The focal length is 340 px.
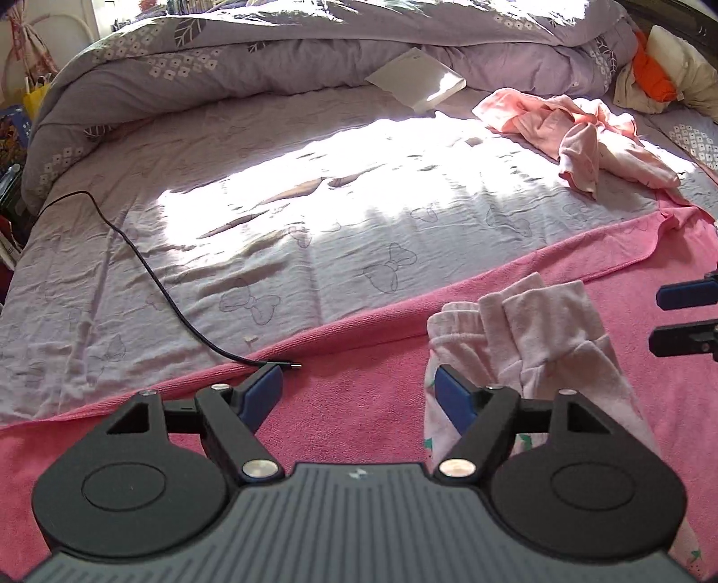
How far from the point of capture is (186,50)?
17.93 inches

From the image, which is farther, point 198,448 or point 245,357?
point 245,357

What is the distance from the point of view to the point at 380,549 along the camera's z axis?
0.04 meters

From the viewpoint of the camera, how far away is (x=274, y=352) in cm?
22.9

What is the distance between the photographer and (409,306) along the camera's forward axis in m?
0.25

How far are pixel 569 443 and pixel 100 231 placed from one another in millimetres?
497

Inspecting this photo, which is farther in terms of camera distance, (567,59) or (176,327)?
(567,59)

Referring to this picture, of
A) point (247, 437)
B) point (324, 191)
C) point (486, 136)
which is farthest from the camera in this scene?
point (486, 136)

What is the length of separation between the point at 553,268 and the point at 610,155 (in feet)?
1.16

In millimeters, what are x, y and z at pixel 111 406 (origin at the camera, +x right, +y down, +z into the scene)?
(-197, 90, 198)

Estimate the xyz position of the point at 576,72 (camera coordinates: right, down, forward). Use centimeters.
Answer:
(56.5, -57.5, 59.9)

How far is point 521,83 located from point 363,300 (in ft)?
2.38

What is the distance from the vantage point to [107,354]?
0.24m

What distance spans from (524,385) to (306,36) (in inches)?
26.31

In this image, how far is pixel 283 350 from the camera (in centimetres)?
23.0

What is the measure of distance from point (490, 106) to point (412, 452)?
0.53m

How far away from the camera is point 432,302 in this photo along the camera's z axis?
0.26m

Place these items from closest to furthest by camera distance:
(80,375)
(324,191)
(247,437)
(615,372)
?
(247,437) < (615,372) < (80,375) < (324,191)

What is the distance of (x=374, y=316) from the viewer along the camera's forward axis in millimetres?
243

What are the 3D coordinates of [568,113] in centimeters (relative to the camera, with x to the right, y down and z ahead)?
(34.3, -29.4, 41.6)

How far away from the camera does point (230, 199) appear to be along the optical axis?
366 mm

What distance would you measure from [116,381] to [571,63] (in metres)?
1.08

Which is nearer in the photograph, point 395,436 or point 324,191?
point 395,436
